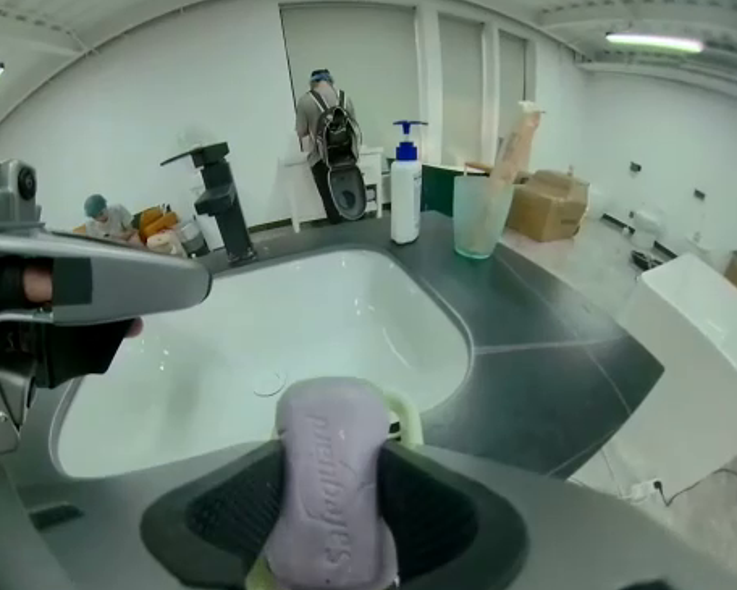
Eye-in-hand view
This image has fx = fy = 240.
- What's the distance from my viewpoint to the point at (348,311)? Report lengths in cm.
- 35 centimetres
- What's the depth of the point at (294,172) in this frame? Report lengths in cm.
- 213 centimetres
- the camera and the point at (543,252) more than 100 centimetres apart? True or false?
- true
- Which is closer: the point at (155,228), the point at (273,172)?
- the point at (155,228)
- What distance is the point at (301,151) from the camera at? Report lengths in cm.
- 241 centimetres
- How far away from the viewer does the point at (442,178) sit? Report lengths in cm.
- 238 centimetres
